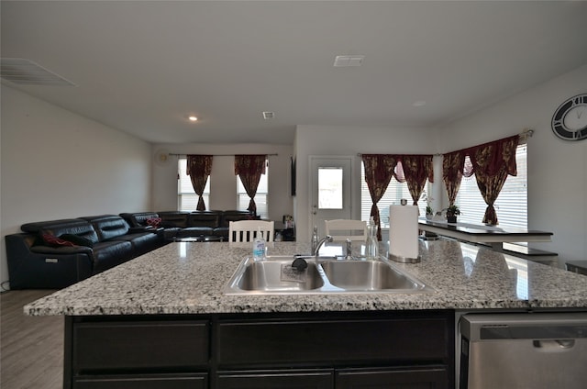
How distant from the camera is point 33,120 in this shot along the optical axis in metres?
3.30

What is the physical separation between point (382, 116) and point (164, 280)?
4.19 metres

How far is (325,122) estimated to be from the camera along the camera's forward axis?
14.8 feet

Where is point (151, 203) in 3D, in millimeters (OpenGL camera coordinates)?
(-3686, -227, -6160)

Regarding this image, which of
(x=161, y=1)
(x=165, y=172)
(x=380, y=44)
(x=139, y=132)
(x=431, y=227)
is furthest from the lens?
(x=165, y=172)

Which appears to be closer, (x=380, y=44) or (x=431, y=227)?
(x=380, y=44)

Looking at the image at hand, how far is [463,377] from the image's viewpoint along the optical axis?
85 cm

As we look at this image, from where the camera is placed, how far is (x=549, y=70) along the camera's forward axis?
2615 mm

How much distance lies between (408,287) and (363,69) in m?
2.32

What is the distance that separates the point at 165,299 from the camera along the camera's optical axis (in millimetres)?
833

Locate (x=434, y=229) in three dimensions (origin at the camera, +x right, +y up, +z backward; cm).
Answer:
(195, -49, -329)

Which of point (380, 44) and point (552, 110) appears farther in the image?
point (552, 110)

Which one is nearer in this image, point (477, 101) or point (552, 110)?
point (552, 110)

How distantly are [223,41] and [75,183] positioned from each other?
3.77m

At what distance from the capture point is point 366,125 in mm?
4719

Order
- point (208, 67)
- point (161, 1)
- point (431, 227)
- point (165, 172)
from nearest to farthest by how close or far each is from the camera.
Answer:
point (161, 1) → point (208, 67) → point (431, 227) → point (165, 172)

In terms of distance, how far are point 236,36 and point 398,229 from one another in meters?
2.01

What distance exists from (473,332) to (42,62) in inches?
159

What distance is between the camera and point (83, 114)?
400cm

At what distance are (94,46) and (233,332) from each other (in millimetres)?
2787

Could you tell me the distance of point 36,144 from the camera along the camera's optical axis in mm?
3338

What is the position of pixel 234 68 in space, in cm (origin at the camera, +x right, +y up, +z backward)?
(-63, 135, -253)

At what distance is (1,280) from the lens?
2945 mm
